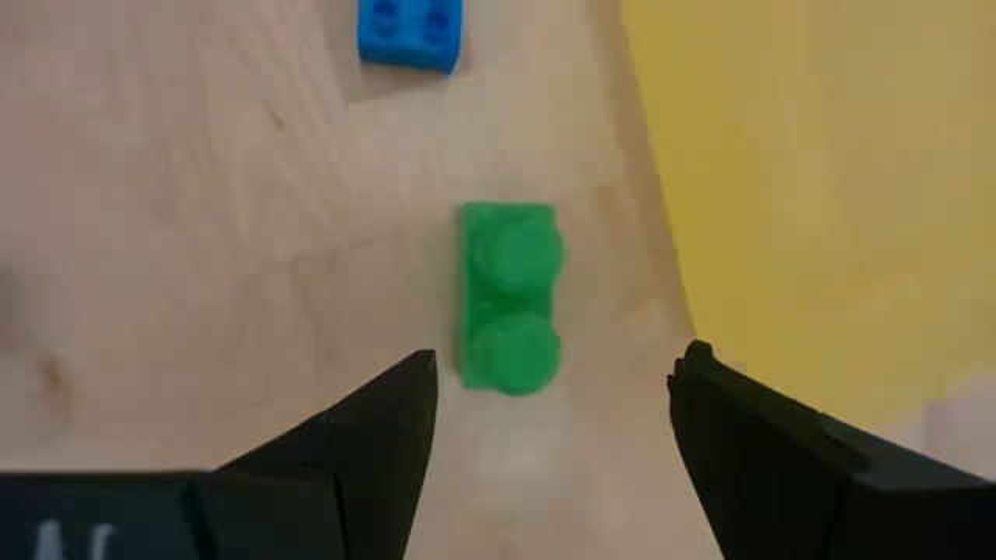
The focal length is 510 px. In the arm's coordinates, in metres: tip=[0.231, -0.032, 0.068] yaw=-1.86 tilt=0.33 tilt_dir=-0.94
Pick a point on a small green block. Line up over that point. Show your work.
Small green block: pixel (508, 296)
Where the gripper would land: (507, 331)
Offset right in the image ≈ 0.003 m
Offset up in the image ≈ 0.009 m
Image right, in the arm's axes = (cos(yaw), sin(yaw)) = (cos(-1.86), sin(-1.86)) = (-0.285, -0.958)
Image up, in the arm's axes = (-sin(yaw), cos(yaw)) = (0.958, -0.285)
Move = offset right * image right + offset up * image up = 0.003 * (-0.285, -0.958) + 0.009 * (0.958, -0.285) = (0.008, -0.005) m
New position = tip + move = (0.231, -0.032) + (0.008, -0.005) = (0.239, -0.037) m
Length of the move = sqrt(0.008^2 + (-0.005)^2) = 0.009 m
Already lined up (within 0.02 m)? 0.009 < 0.02, so yes
